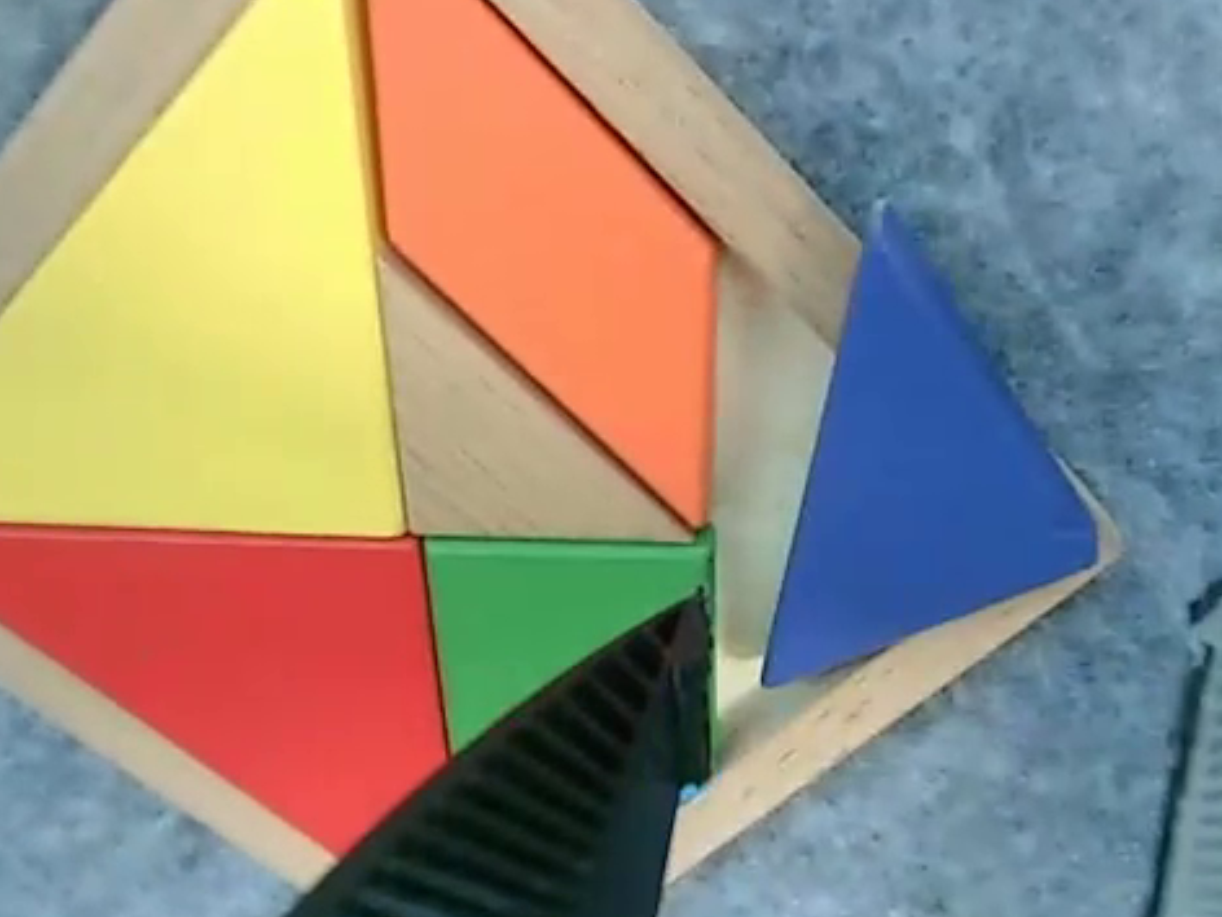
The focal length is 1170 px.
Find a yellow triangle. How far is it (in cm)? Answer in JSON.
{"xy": [198, 332], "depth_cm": 13.1}
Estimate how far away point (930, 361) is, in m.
0.12
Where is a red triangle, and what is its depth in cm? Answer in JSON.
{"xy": [223, 643], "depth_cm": 14.8}
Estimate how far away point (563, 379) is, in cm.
13.2
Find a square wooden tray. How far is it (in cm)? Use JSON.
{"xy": [146, 84], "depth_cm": 12.0}
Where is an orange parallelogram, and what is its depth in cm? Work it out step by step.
Location: (534, 213)
Endpoints: (445, 297), (612, 134)
Size in the image = sqrt((612 - 445)**2 + (297 - 134)**2) = 233 px
Physical size ~ 2.6 cm
Depth = focal length * physical size / size in the image = 1170 * 2.6 / 233 = 13.1 cm
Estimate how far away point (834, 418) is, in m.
0.12
